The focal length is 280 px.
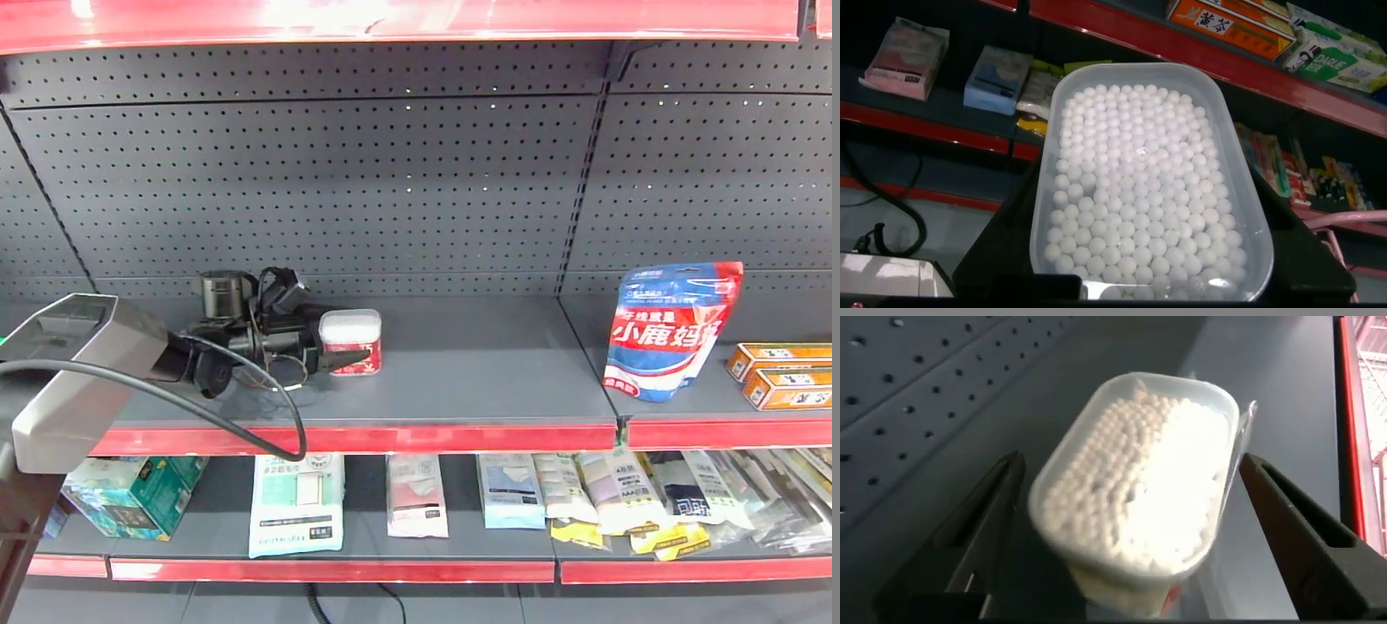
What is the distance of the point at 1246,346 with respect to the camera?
282 millimetres

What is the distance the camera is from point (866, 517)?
7.60 inches

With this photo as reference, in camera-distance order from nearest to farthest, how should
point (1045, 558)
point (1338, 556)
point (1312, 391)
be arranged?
point (1338, 556) < point (1045, 558) < point (1312, 391)

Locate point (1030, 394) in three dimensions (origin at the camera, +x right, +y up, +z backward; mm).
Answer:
(-79, 77, -266)

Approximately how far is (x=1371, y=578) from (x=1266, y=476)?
4.4 cm

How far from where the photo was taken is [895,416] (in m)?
0.196

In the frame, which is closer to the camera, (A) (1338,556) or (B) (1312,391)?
(A) (1338,556)

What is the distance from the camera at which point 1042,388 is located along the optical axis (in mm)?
270

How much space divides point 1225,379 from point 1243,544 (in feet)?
0.520

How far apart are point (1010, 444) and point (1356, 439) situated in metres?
0.275

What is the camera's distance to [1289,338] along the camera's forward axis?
0.976 feet

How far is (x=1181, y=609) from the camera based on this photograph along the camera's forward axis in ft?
0.477

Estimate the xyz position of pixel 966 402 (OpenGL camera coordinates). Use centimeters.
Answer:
(-12.6, 6.3, -24.0)

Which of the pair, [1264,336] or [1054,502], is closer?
[1054,502]

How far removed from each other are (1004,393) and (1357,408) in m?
0.321

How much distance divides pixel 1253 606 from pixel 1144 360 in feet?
0.754

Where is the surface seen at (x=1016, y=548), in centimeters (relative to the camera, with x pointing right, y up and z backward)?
(-5.9, -4.5, -17.2)

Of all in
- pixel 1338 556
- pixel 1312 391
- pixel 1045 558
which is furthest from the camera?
pixel 1312 391

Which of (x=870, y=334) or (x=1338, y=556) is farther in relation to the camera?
(x=870, y=334)

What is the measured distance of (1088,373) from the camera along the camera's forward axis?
27.6 cm

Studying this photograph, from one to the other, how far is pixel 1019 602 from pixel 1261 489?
0.444 feet

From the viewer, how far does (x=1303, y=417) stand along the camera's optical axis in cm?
23.1

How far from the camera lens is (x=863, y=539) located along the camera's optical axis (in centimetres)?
18.6
